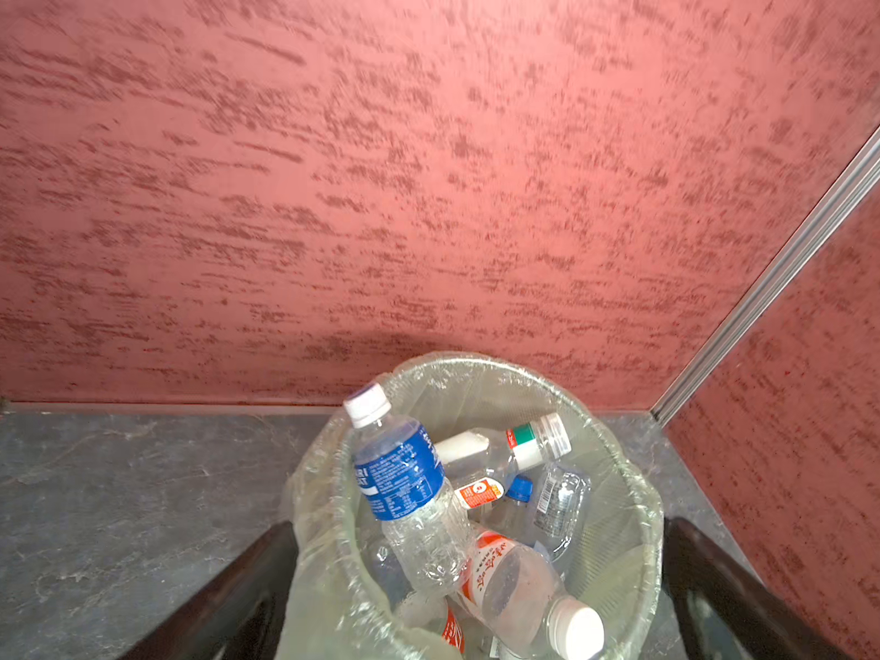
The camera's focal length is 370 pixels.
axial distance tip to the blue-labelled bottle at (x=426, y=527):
12.5 centimetres
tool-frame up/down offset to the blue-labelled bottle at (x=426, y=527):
down by 16.6 centimetres
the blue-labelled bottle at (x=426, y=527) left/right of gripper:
left
